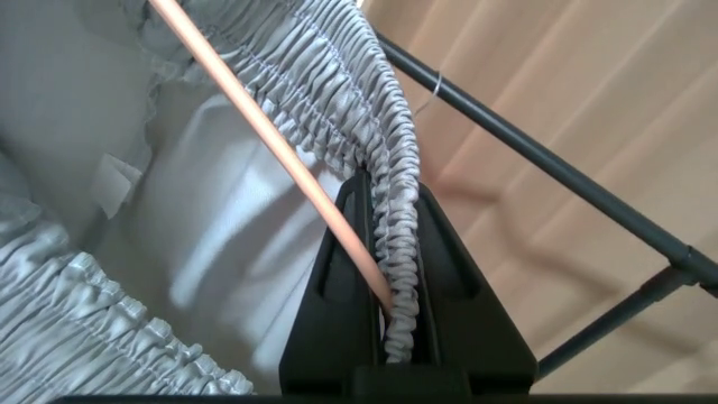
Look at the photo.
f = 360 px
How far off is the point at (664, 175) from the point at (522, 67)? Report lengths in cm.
Approx. 27.3 cm
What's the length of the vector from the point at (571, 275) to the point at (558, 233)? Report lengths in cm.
Approx. 9.3 cm
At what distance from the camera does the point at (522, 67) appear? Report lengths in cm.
Approx. 55.3 cm
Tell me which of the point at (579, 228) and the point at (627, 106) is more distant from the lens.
The point at (579, 228)
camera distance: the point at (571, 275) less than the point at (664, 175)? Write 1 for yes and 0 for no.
0
